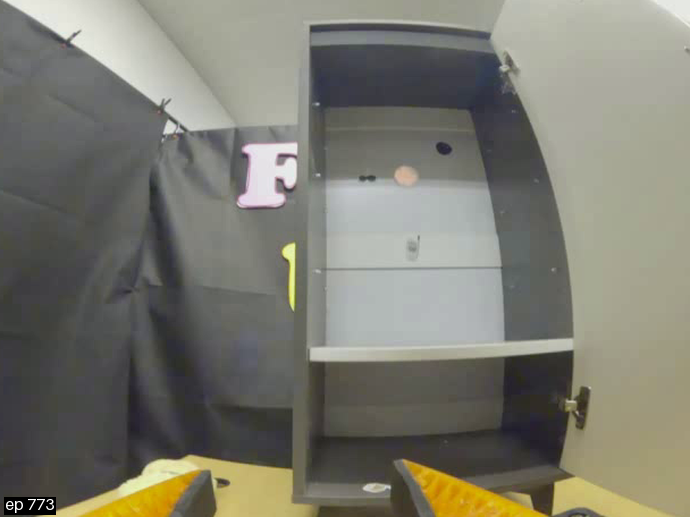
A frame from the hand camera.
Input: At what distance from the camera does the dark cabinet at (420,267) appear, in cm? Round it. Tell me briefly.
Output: About 73 cm from the camera.
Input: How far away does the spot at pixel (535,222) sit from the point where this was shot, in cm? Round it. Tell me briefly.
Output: It's about 55 cm away.
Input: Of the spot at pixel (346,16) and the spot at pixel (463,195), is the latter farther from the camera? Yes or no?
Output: No
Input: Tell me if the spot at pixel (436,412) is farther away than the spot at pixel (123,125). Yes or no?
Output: No
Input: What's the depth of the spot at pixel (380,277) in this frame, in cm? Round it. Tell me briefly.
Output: 72 cm.
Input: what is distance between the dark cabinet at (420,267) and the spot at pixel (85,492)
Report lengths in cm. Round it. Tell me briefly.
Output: Looks like 119 cm.
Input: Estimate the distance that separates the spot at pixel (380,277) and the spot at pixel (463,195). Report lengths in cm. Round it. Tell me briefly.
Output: I'd say 29 cm.
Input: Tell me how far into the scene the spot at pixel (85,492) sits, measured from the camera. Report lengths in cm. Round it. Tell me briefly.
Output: Maybe 65 cm.
